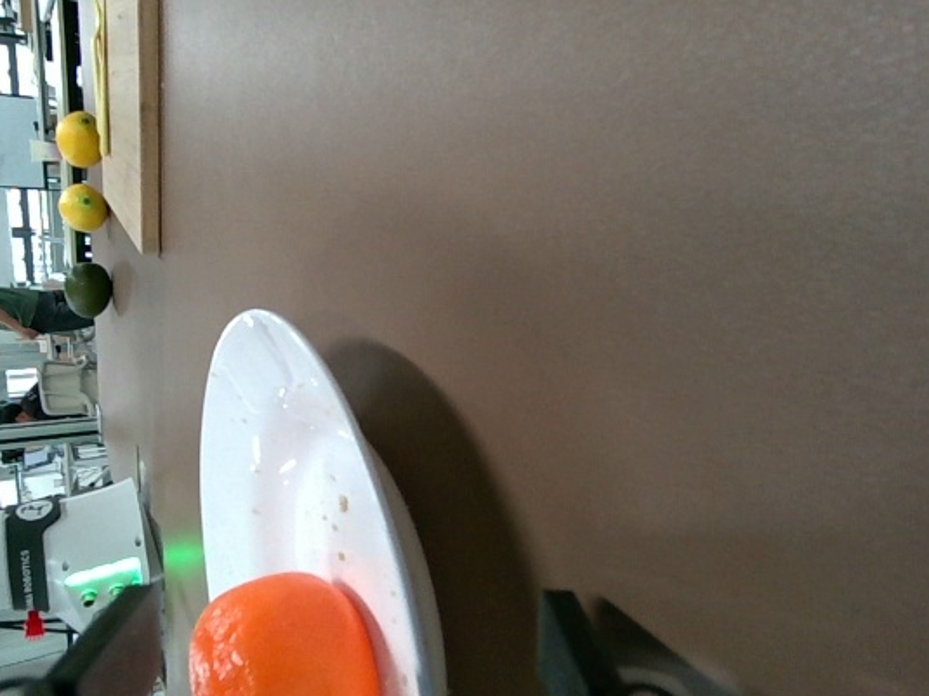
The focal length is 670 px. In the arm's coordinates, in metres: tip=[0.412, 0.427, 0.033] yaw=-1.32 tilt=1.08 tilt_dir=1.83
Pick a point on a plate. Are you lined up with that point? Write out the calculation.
Plate: at (299, 497)
Where the gripper would land if lowered straight down: (419, 589)
Offset right in the image: about -0.115 m
Offset up in the image: about -0.010 m, ignoring height (the point only appears above the landing spot because of the viewpoint)
Image right, in the arm's axes = (cos(yaw), sin(yaw)) = (cos(-1.32), sin(-1.32)) = (0.248, -0.969)
Image up, in the arm's axes = (-sin(yaw), cos(yaw)) = (0.969, 0.248)
Move = offset right * image right + offset up * image up = -0.115 * (0.248, -0.969) + (-0.010) * (0.969, 0.248) = (-0.038, 0.109) m
Target = tip + move = (0.412, 0.427) + (-0.038, 0.109) = (0.374, 0.536) m
Length of the move = sqrt((-0.038)^2 + 0.109^2) = 0.115 m
Lined up (within 0.02 m)? 0.115 >= 0.02, so no
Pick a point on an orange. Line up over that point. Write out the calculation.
Orange: at (283, 679)
Where the gripper would land if lowered straight down: (419, 589)
Offset right in the image: about -0.042 m
Offset up in the image: about -0.041 m
Image right, in the arm's axes = (cos(yaw), sin(yaw)) = (cos(-1.32), sin(-1.32)) = (0.248, -0.969)
Image up, in the arm's axes = (-sin(yaw), cos(yaw)) = (0.969, 0.248)
Move = offset right * image right + offset up * image up = -0.042 * (0.248, -0.969) + (-0.041) * (0.969, 0.248) = (-0.050, 0.031) m
Target = tip + move = (0.412, 0.427) + (-0.050, 0.031) = (0.362, 0.458) m
Length of the move = sqrt((-0.050)^2 + 0.031^2) = 0.059 m
Lined up before moving (within 0.02 m)? 0.059 >= 0.02, so no
